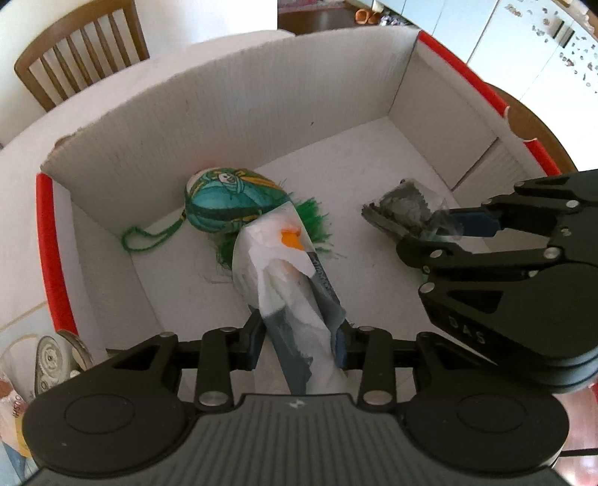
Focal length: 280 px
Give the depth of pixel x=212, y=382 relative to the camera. Approximately 6.7 cm
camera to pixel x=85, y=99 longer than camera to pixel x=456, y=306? Yes
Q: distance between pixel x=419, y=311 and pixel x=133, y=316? Approximately 19.5 cm
